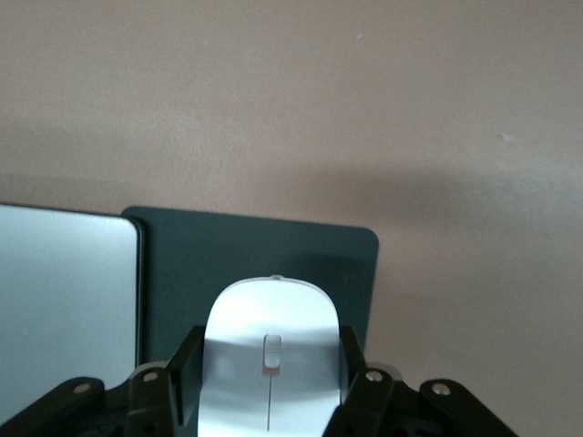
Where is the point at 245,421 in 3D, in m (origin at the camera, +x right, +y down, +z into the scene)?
(-0.020, 0.079, 0.140)

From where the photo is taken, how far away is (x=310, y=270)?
220 mm

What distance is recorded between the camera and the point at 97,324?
8.64 inches

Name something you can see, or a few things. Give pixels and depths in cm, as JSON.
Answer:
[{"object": "black mat", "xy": [256, 259], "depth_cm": 22.0}, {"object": "white mouse", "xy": [271, 365], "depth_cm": 14.0}]

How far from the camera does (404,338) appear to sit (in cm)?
22.4

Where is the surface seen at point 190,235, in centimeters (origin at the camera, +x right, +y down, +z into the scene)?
(-6.4, 0.8, 22.0)

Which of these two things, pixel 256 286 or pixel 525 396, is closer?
pixel 256 286

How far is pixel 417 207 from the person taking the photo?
0.212 m

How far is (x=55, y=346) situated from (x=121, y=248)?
0.082 m

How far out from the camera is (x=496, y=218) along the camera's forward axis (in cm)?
21.1

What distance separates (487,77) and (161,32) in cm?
18.9

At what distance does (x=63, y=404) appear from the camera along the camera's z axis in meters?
0.099

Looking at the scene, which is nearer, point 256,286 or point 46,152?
point 256,286

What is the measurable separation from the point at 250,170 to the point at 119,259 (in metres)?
0.095

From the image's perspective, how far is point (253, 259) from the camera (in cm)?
22.0

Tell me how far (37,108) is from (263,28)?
14.5 cm

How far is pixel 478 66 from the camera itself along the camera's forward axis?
7.83 inches

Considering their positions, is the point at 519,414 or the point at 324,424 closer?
the point at 324,424
